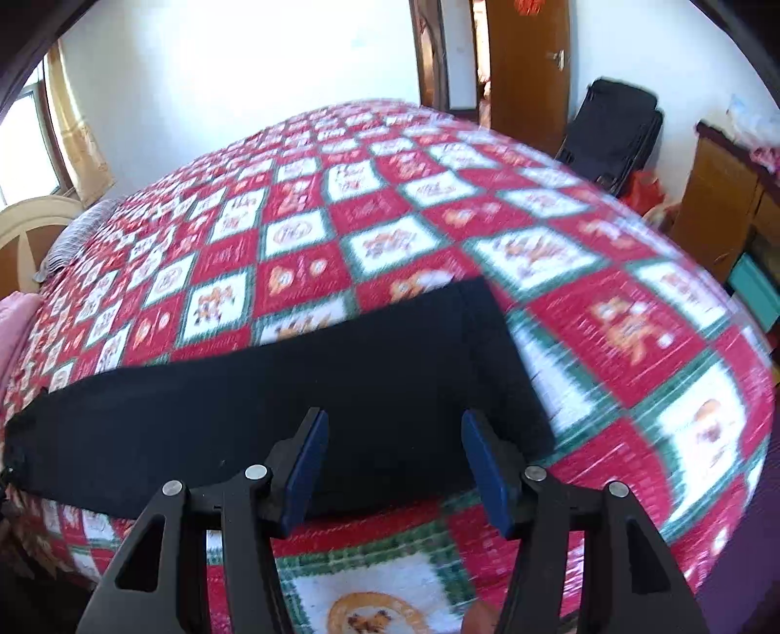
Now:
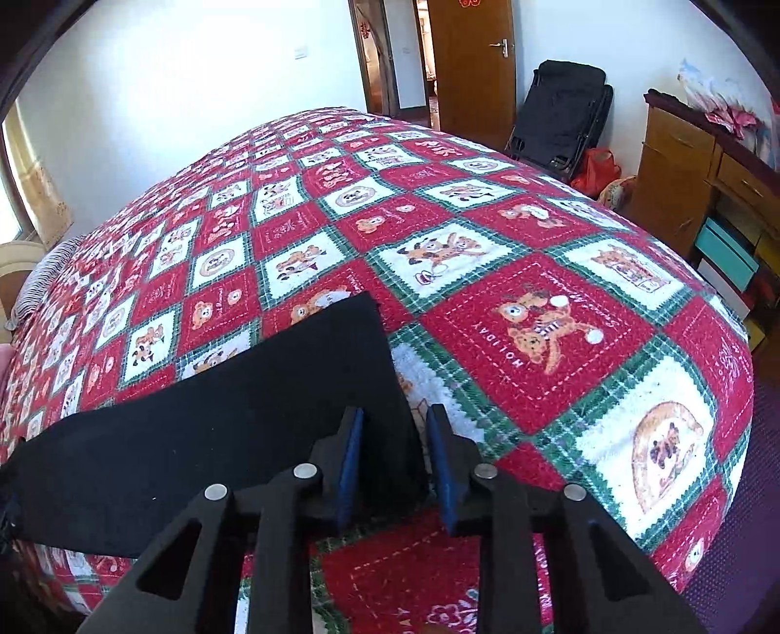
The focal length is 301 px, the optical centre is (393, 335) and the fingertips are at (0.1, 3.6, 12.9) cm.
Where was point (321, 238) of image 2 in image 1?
[408, 223]
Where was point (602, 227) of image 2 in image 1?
[662, 251]
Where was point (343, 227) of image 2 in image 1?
[431, 215]
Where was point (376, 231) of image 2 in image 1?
[466, 224]
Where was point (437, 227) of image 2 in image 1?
[525, 228]
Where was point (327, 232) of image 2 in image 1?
[414, 219]
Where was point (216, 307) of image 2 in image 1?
[297, 275]
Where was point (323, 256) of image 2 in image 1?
[415, 240]
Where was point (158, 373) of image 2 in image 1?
[229, 334]
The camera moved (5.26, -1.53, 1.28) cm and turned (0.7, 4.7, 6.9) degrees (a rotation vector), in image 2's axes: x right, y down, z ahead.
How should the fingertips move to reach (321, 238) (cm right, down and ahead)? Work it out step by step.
Match in image 1: (408, 223)
Lens distortion: too large to triangulate
Depth ≈ 29.6 cm
Right of the camera ≈ -7.6 cm
Down from the camera ≈ -10.1 cm
Offset = (right, down, depth) - fingertips = (-7.6, -10.1, 29.6) - (0.1, 3.6, 12.9) = (-7.7, -13.7, 16.7) cm
If I closed now, would that point be between the fingertips? no
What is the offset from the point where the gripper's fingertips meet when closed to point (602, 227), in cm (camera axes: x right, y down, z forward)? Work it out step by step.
Match in image 1: (662, 251)
Lens distortion: too large to triangulate
Depth ≈ 20.9 cm
Right of the camera ≈ 18.8 cm
Down from the camera ≈ -9.6 cm
Offset = (right, down, depth) - fingertips = (18.8, -9.6, 20.9) - (0.1, 3.6, 12.9) = (18.7, -13.2, 8.0) cm
If I closed now, would that point be between the fingertips? no
